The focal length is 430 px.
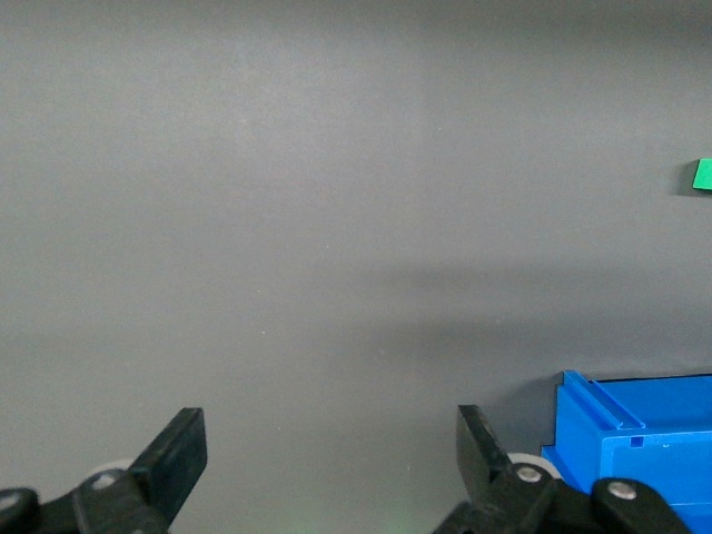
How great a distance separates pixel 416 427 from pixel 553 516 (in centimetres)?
52.6

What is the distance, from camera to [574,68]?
1.625 feet

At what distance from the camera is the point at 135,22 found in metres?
0.487

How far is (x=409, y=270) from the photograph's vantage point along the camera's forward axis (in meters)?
0.550

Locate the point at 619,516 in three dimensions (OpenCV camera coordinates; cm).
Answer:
(5.4, 5.1, 8.9)

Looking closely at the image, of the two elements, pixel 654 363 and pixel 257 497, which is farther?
pixel 257 497

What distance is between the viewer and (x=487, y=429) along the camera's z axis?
130 mm

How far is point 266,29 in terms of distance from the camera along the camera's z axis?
48.8 cm

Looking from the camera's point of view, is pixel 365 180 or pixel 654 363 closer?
pixel 365 180

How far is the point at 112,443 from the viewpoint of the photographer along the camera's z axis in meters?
0.608

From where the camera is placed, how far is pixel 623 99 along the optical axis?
502 millimetres

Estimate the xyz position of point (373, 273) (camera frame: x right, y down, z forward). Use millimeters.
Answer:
(18, 2, 551)

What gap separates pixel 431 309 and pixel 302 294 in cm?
16.8

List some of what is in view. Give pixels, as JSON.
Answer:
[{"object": "green cube", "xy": [701, 176]}]

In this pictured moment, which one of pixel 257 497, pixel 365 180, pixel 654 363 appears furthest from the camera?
pixel 257 497

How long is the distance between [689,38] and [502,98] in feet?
0.710

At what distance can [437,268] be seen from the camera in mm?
549

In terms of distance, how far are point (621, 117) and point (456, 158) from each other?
200 mm
